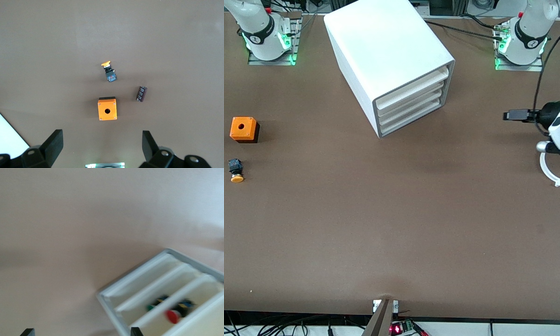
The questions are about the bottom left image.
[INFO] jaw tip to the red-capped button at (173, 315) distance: 333 millimeters
